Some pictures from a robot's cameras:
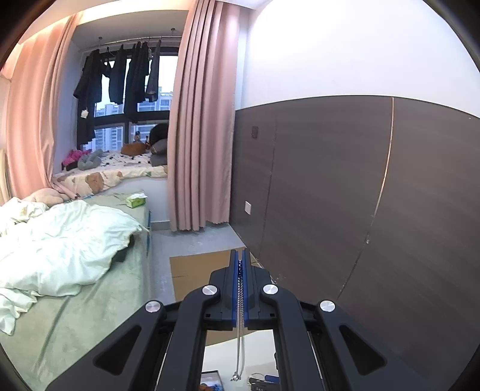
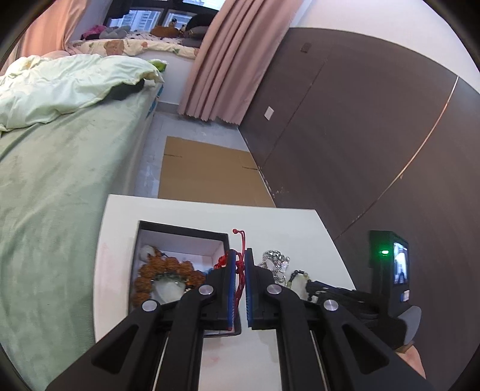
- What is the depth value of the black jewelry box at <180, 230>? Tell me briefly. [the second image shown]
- The camera is 0.7 ft from the black jewelry box at <180, 230>.
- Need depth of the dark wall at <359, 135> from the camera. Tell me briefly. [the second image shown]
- About 2.1 ft.
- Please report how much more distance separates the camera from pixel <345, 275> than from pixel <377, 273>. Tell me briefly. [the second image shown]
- About 0.6 ft further away.
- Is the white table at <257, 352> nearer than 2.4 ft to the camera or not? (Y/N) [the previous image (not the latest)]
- Y.
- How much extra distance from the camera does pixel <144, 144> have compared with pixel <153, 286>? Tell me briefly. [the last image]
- Roughly 2.9 ft.
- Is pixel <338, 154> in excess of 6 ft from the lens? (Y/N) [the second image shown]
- N.
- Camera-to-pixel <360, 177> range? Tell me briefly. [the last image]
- I'd say 2.1 ft.
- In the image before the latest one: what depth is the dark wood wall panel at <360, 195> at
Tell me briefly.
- About 2.0 ft from the camera.
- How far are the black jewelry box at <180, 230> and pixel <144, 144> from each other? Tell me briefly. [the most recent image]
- My estimate is 3.6 ft.
